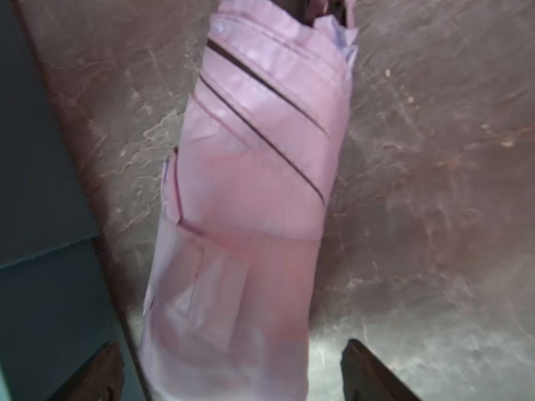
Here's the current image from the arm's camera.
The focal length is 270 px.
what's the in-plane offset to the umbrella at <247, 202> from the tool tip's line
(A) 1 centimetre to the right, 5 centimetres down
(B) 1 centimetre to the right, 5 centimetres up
(B) 1 centimetre to the right, 5 centimetres up
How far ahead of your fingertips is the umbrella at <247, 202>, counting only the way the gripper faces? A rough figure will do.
2 centimetres
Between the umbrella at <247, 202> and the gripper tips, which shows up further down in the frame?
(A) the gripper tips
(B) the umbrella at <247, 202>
(A) the gripper tips
